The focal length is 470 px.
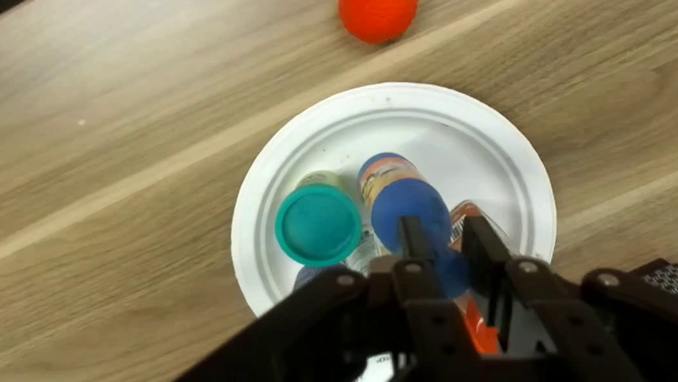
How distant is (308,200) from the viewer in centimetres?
27.8

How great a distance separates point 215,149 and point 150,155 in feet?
0.142

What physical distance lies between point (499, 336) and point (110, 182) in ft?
0.924

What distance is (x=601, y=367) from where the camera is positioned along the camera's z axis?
82 mm

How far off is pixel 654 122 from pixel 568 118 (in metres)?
0.060

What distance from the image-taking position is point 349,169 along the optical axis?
32.3 cm

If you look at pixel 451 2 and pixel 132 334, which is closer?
pixel 451 2

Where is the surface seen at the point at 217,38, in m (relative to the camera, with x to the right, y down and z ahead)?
(-0.075, -0.094, 0.295)

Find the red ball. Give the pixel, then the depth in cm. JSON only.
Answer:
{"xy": [379, 0], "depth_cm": 24.6}

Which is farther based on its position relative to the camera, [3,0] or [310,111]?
[3,0]

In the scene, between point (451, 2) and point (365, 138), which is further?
point (365, 138)

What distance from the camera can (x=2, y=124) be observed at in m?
0.314

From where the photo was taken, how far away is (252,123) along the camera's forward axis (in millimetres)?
314

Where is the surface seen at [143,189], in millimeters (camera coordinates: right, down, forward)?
(-133, -1, 330)

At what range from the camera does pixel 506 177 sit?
12.35 inches

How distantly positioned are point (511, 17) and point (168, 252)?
0.281 meters

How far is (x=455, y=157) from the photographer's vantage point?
1.049 ft

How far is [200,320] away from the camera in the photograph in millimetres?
366
